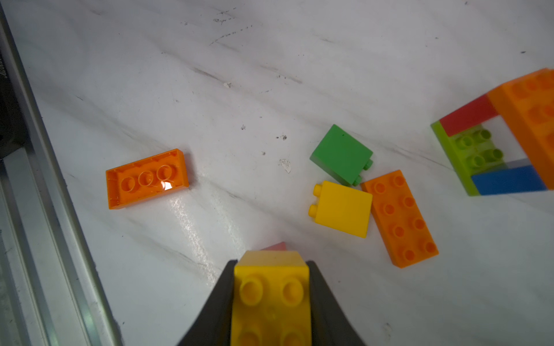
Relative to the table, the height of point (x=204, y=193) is zero centimetres.
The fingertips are six centimetres off the table.
